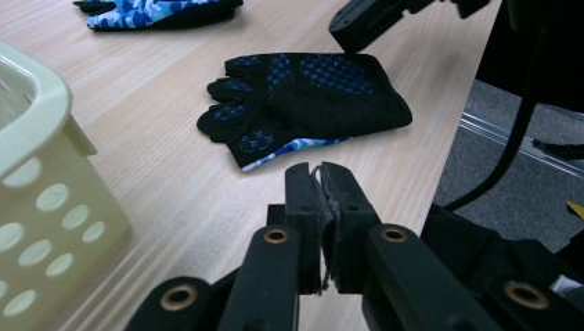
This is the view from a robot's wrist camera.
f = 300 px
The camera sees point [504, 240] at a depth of 11 inches.
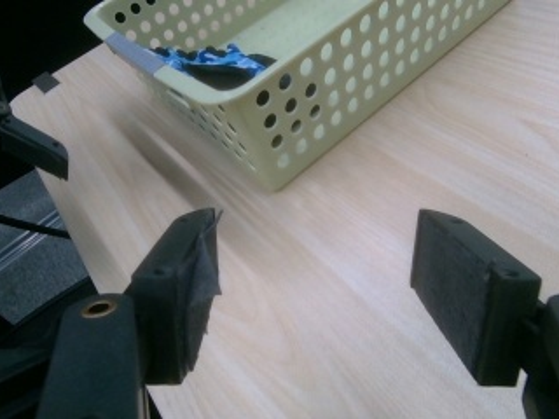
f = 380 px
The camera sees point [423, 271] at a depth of 4 inches.
